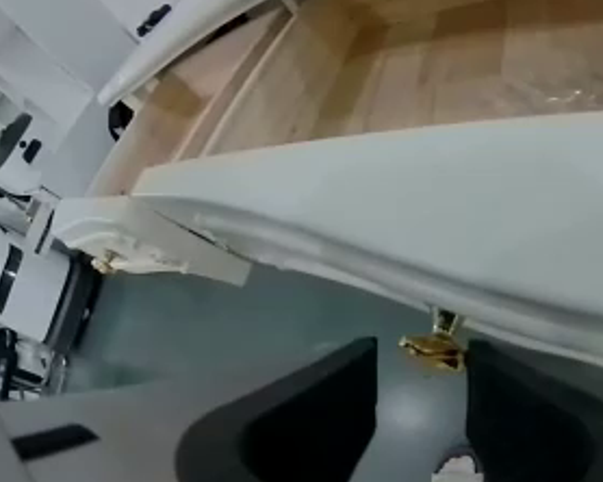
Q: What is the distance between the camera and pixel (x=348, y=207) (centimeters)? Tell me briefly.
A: Roughly 10 cm.
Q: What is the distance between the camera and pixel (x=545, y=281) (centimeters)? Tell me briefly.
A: Roughly 5 cm.
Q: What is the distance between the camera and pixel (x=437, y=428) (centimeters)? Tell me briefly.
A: Roughly 71 cm.
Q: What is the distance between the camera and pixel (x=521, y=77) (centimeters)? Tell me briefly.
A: Roughly 18 cm.
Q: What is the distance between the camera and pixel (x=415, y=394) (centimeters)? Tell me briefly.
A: Roughly 77 cm.
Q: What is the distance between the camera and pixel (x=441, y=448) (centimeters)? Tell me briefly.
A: Roughly 68 cm.
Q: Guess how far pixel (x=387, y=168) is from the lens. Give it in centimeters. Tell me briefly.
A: 9 cm.
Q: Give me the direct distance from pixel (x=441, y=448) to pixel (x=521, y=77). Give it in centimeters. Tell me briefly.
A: Looks like 82 cm.
